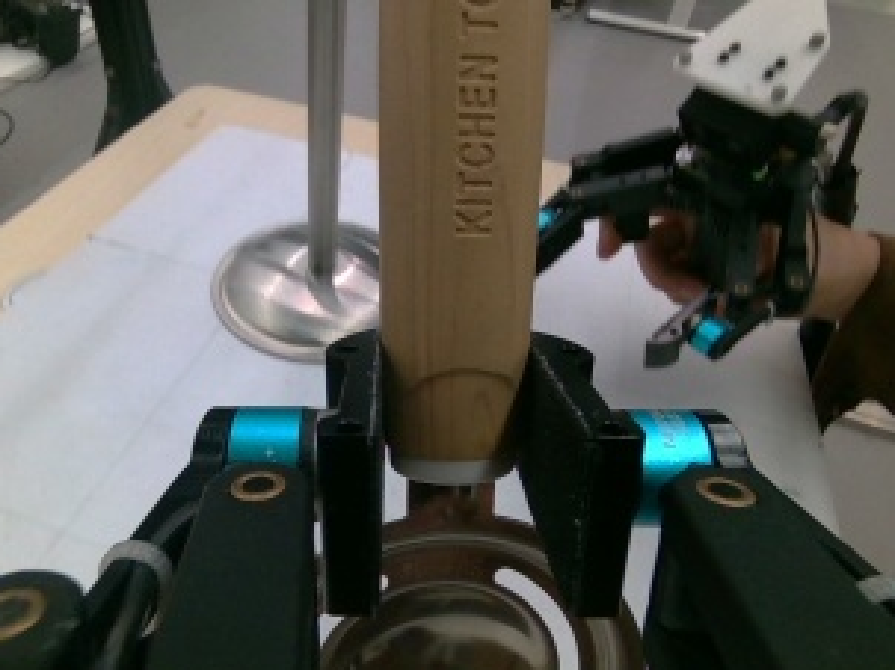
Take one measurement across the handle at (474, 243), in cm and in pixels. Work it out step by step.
Physical span ≈ 2.2 cm
Edges: (383, 243), (537, 243)
Span in the image = 537 - 383 = 154 px
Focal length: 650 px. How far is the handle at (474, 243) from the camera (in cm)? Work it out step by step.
Depth = focal length · physical span / span in the image = 650 · 2.2 / 154 = 9.3 cm
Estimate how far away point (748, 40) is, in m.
0.278
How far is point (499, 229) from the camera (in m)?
0.089
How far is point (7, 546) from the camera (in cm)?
29.9
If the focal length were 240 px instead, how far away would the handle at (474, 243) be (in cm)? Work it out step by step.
Depth = focal length · physical span / span in the image = 240 · 2.2 / 154 = 3.4 cm
